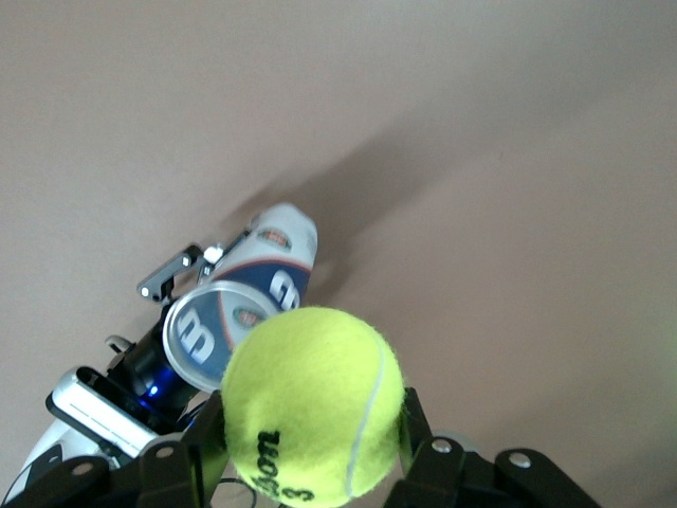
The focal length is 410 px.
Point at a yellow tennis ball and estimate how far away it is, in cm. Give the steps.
Pixel: (313, 392)
Endpoints: (224, 407), (401, 407)
Apparent size = 401 - 224 = 177 px
True size ≈ 5.8 cm
Depth = focal length × true size / apparent size = 410 × 5.8 / 177 = 13.4 cm
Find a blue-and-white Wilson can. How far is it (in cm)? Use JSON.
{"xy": [257, 283], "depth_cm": 26.7}
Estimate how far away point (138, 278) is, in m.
0.47
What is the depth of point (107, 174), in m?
0.42
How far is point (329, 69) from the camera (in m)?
0.38
